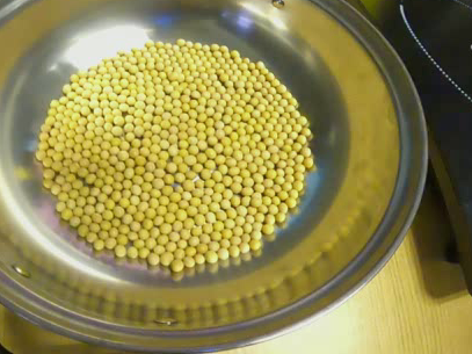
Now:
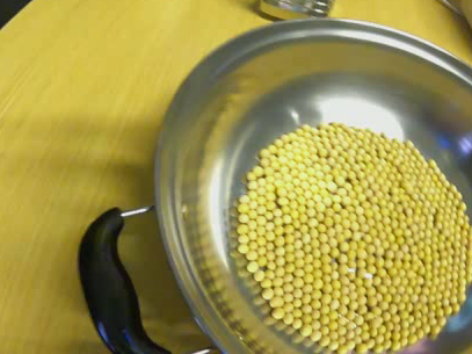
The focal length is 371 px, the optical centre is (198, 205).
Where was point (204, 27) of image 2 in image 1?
out of view
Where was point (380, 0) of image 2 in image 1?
out of view
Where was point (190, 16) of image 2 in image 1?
out of view
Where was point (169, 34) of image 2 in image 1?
out of view
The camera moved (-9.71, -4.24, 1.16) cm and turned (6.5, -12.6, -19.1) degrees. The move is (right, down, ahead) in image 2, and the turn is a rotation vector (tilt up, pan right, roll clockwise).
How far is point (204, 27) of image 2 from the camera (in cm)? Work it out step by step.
In image 1: out of view, so can't triangulate
Depth by eye: about 32.5 cm
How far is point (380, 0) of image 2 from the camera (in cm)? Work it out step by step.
In image 1: out of view, so can't triangulate
Depth by eye: about 38.9 cm
